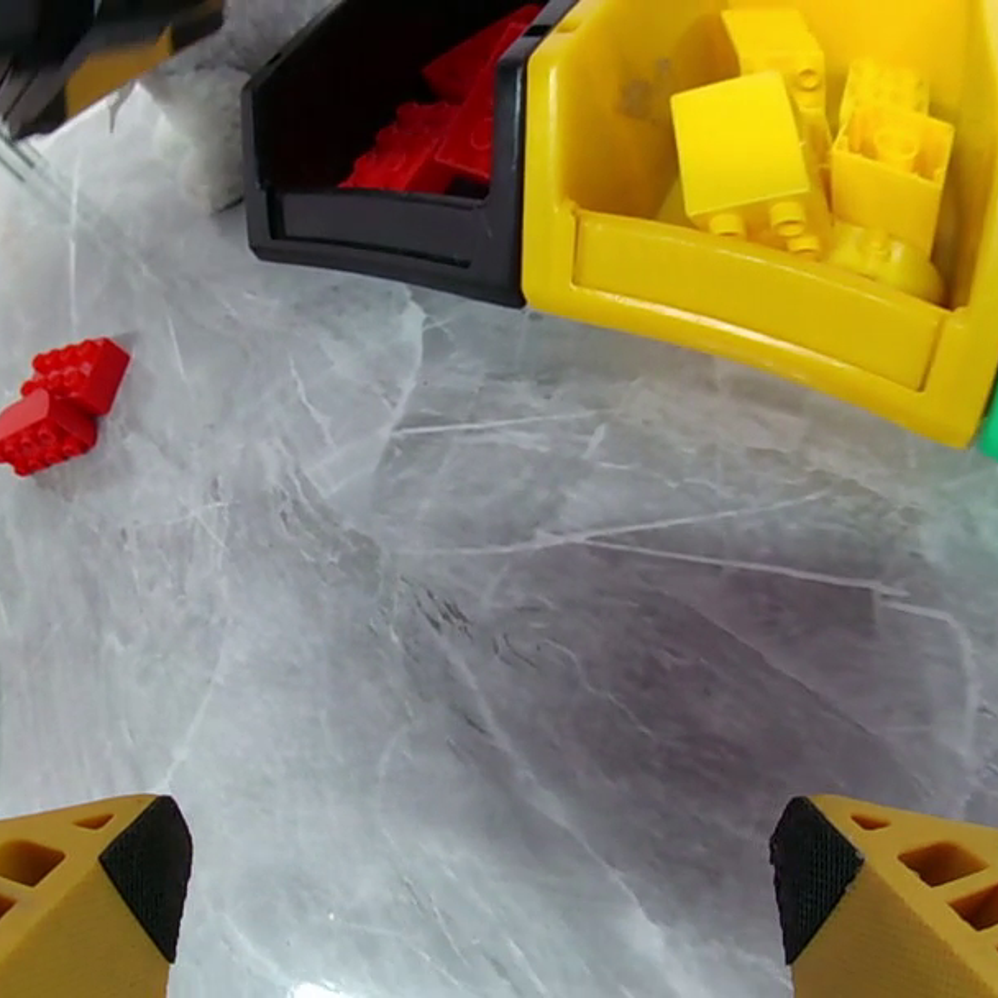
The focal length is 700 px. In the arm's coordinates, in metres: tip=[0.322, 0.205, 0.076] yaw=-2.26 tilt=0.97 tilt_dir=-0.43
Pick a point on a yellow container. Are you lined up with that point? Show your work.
Yellow container: at (852, 337)
Going straight down, the gripper lands at: (591, 830)
Gap right in the image ≈ 0.076 m
Gap up in the image ≈ 0.094 m
Image right, in the arm's axes = (cos(yaw), sin(yaw)) = (cos(-2.26), sin(-2.26)) = (-0.636, -0.772)
Image up, in the arm's axes = (-sin(yaw), cos(yaw)) = (0.772, -0.636)
Move = gap right × image right + gap up × image up = 0.076 × (-0.636, -0.772) + 0.094 × (0.772, -0.636) = (0.024, -0.118) m
Target = tip + move = (0.322, 0.205) + (0.024, -0.118) = (0.346, 0.087) m
Distance to move = √(0.024² + (-0.118)²) = 0.120 m
Lined up (within 0.02 m)? 0.120 ≥ 0.02, so no
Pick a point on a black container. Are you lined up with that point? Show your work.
Black container: at (332, 87)
Going straight down, the gripper lands at: (591, 830)
Gap right in the image ≈ -0.062 m
Gap up in the image ≈ 0.245 m
Image right, in the arm's axes = (cos(yaw), sin(yaw)) = (cos(-2.26), sin(-2.26)) = (-0.636, -0.772)
Image up, in the arm's axes = (-sin(yaw), cos(yaw)) = (0.772, -0.636)
Move = gap right × image right + gap up × image up = -0.062 × (-0.636, -0.772) + 0.245 × (0.772, -0.636) = (0.229, -0.108) m
Target = tip + move = (0.322, 0.205) + (0.229, -0.108) = (0.551, 0.097) m
Distance to move = √(0.229² + (-0.108)²) = 0.253 m
Lined up (within 0.02 m)? 0.253 ≥ 0.02, so no
